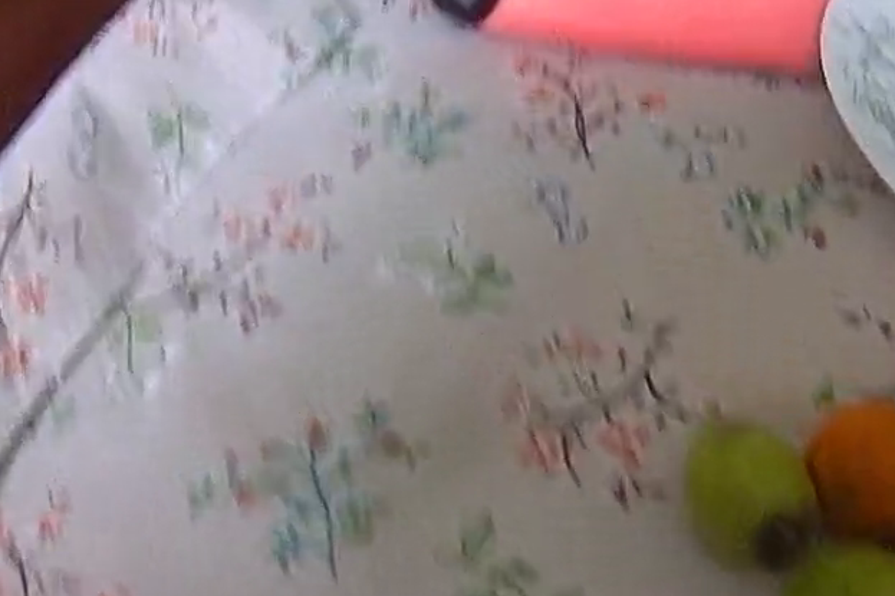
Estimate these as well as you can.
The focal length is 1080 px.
**Question:** Toward which side of the image, left or right, must the green fruit seen at [750, 491] move to be horizontally centred?
**Answer:** left

**Question:** If the fingers spread to 1.2cm, is the green fruit seen at [750, 491] too wide for them?
**Answer:** yes

